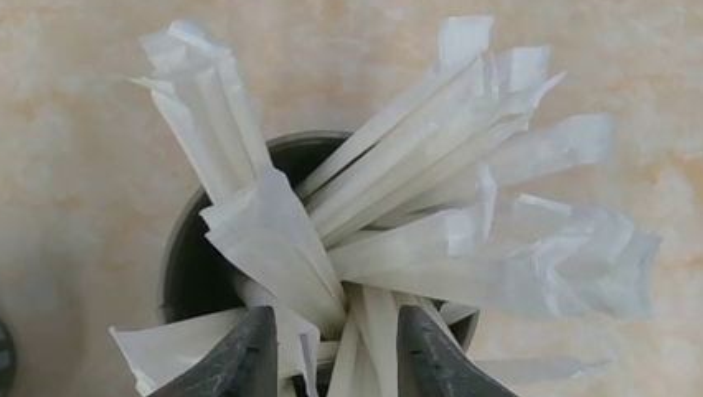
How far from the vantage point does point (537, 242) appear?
164 millimetres

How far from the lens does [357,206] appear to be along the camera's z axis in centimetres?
20.8

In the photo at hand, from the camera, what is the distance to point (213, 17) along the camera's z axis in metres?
0.406

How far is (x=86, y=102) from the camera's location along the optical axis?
39.4 centimetres

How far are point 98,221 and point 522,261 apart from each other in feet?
0.937

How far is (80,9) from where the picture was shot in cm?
40.1

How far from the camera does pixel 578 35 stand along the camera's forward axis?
1.380 ft

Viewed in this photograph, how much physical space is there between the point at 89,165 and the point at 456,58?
27.6 centimetres

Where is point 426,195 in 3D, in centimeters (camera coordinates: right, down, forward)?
(2.1, -0.1, 19.8)

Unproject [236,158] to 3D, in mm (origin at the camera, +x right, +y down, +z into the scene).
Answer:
(-29, -10, 182)

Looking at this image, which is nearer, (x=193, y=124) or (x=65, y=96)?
(x=193, y=124)

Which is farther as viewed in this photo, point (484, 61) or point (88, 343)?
point (88, 343)

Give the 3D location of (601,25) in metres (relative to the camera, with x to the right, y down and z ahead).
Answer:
(0.148, -0.102, 0.423)

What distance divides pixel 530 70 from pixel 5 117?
0.314 m

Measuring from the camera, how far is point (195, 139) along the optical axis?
0.594ft

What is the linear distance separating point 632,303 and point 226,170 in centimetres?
10.8

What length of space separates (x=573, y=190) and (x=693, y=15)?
133 mm

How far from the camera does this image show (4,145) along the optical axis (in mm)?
388

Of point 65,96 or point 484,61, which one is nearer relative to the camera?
point 484,61

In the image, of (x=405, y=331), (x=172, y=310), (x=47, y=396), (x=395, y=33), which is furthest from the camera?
(x=395, y=33)

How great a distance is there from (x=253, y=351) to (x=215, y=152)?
7.9 centimetres

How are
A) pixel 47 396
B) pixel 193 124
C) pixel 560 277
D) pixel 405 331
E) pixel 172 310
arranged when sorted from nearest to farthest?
pixel 405 331
pixel 560 277
pixel 193 124
pixel 172 310
pixel 47 396

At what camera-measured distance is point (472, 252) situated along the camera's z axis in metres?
0.172
